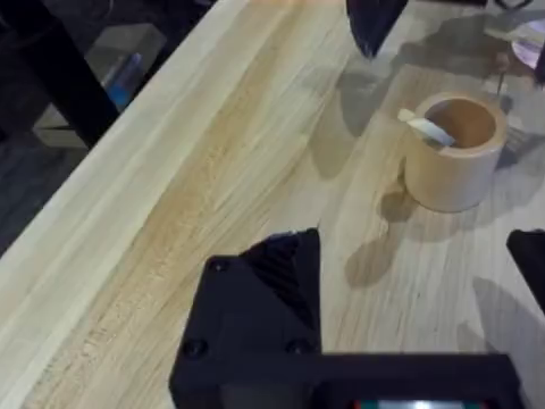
Query: Do you know how wide the tan cylindrical cup is?
Result: 5.4 centimeters, roughly.
Query: What's the span of the tan cylindrical cup along its longest direction?
Result: Probably 7.8 centimeters.
Query: Range to the tan cylindrical cup?
Result: 25.3 centimeters.
